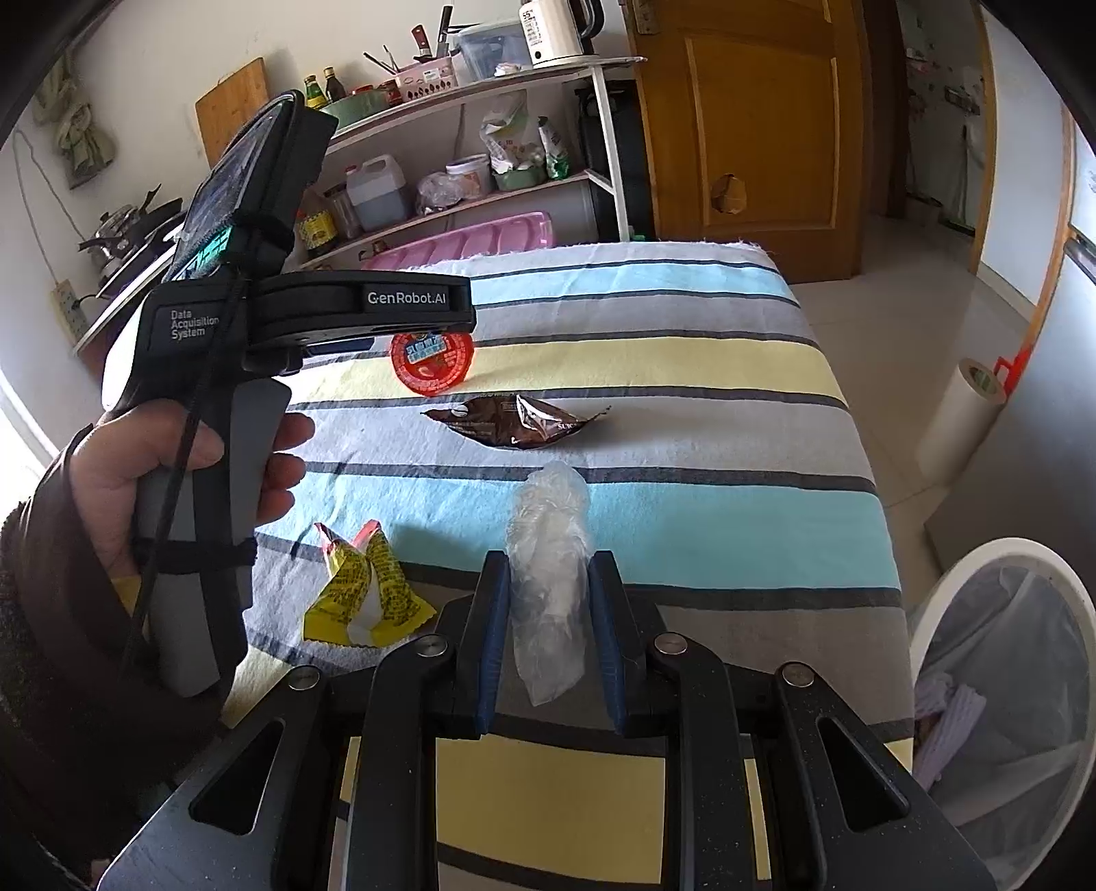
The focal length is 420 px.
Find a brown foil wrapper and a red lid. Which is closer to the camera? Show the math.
Brown foil wrapper: at (504, 419), depth ≈ 19.2 cm
Red lid: at (431, 363), depth ≈ 22.0 cm
Compare the depths: 19.2 < 22.0
Answer: brown foil wrapper
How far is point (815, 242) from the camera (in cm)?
100.7
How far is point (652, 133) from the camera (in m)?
0.782
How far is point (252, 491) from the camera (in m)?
0.120
